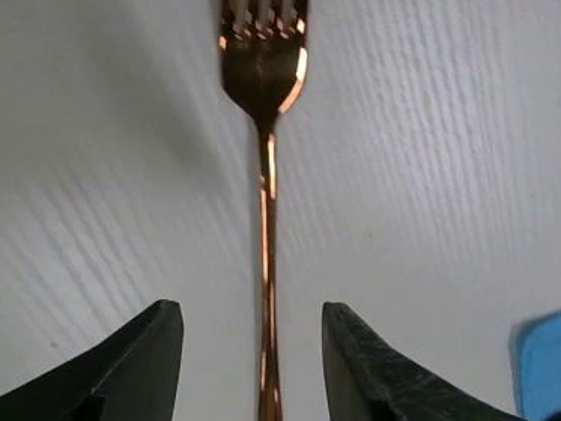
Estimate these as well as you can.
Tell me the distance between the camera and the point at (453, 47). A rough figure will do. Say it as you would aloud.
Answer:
seventeen centimetres
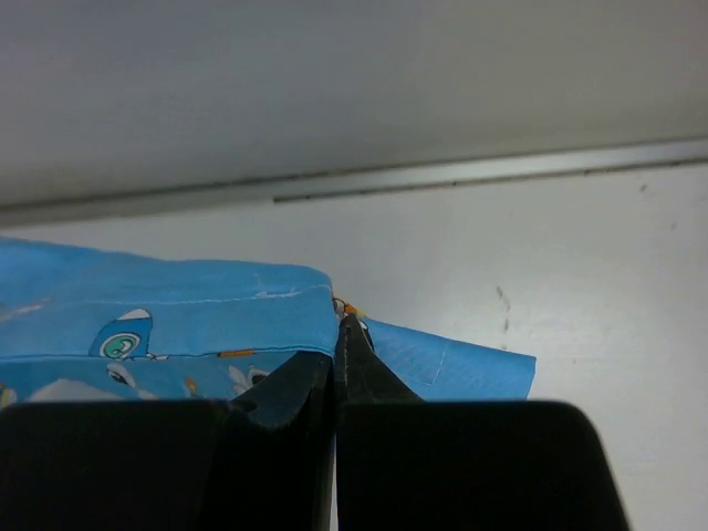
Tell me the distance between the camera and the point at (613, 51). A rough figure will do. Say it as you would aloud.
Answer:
thirty-four centimetres
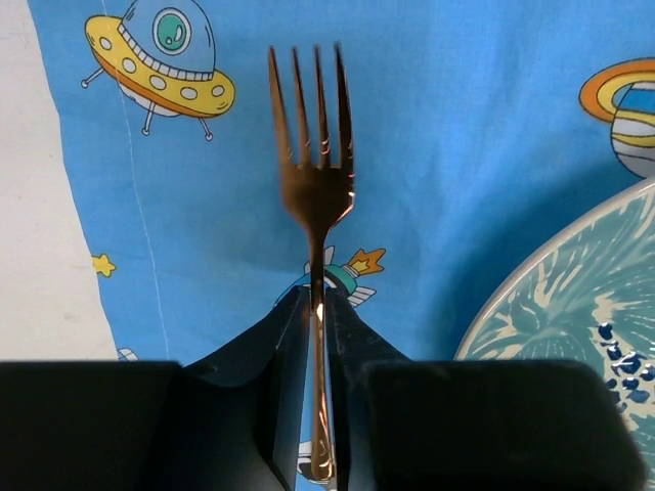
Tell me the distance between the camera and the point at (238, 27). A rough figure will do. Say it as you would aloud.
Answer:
twelve centimetres
